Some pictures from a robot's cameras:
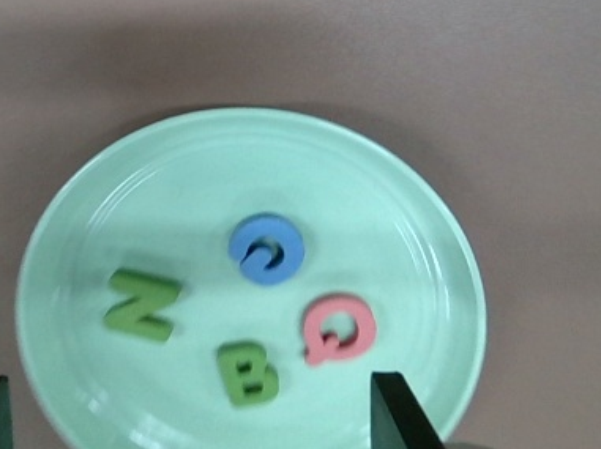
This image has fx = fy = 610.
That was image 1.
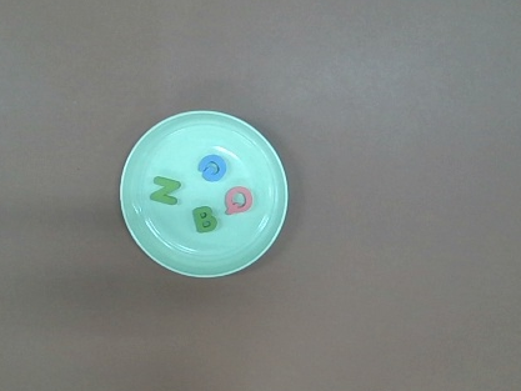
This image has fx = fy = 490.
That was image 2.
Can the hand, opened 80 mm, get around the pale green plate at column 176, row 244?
no
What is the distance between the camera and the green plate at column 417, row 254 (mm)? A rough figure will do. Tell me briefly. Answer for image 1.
The depth is 264 mm.
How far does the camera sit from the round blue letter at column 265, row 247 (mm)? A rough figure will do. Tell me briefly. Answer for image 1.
I'd estimate 266 mm.
